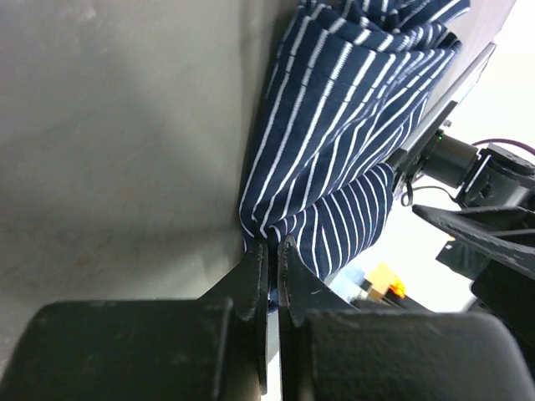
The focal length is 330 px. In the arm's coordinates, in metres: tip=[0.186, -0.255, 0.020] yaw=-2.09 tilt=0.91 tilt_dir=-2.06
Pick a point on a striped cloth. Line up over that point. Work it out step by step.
Striped cloth: at (361, 63)
Where the gripper would land: (251, 228)
Gap right in the image ≈ 0.022 m
Gap up in the image ≈ 0.080 m
Image right, in the arm's axes = (cos(yaw), sin(yaw)) = (cos(-2.09), sin(-2.09)) = (-0.496, -0.868)
Image up, in the arm's axes = (-sin(yaw), cos(yaw)) = (0.868, -0.496)
Move = gap right × image right + gap up × image up = 0.022 × (-0.496, -0.868) + 0.080 × (0.868, -0.496) = (0.059, -0.059) m
New position = tip + move = (0.186, -0.255) + (0.059, -0.059) = (0.245, -0.314) m
Distance to move = √(0.059² + (-0.059)²) = 0.083 m
Lined up before moving (within 0.02 m)? 0.083 ≥ 0.02, so no
